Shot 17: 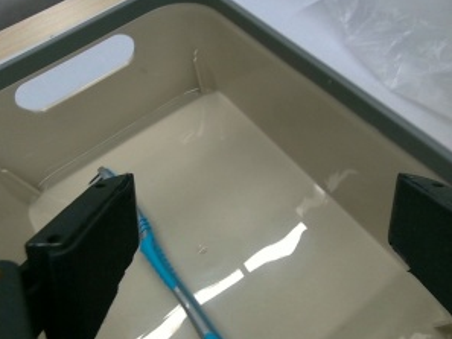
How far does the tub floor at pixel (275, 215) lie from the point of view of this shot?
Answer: 8.5 inches
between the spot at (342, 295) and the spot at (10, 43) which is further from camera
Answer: The spot at (10, 43)
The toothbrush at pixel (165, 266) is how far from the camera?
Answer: 7.8 inches
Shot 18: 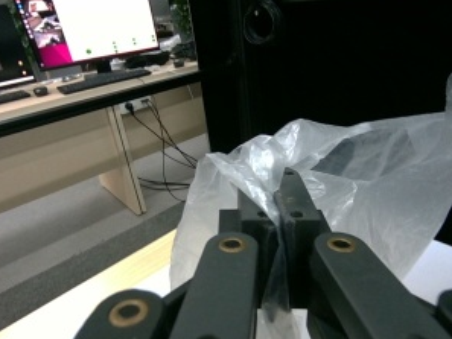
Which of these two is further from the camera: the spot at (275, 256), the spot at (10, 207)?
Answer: The spot at (10, 207)
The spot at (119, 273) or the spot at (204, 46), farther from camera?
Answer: The spot at (204, 46)
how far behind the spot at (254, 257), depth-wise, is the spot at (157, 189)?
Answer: 86.5 inches
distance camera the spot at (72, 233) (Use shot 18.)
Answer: 75.1 inches
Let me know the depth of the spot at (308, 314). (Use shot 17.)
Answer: 7.2 inches
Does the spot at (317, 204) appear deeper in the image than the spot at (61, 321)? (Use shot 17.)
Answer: Yes
